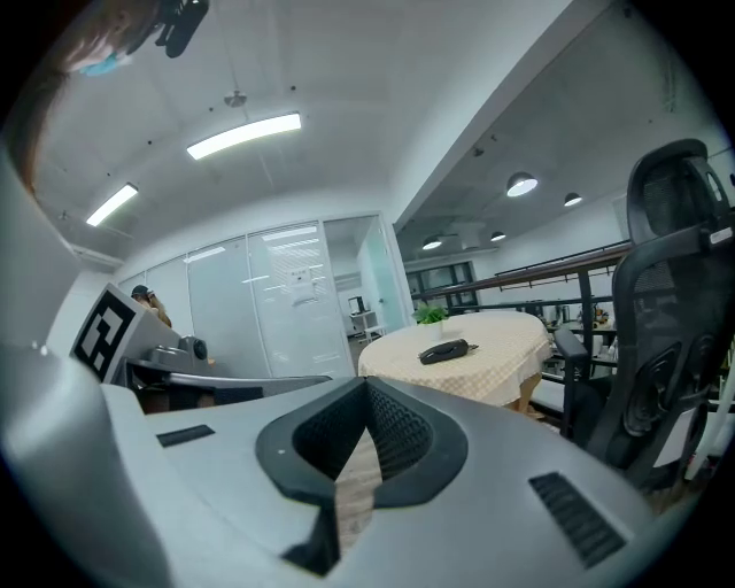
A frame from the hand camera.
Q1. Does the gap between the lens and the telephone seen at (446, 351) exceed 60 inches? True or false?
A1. False

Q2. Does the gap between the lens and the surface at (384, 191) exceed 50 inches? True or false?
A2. True

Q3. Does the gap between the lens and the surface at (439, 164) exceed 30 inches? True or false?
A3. True

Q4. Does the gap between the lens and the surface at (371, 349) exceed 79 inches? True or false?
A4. False

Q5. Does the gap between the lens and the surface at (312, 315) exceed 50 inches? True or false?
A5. True

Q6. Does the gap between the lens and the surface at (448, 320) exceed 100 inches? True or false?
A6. False

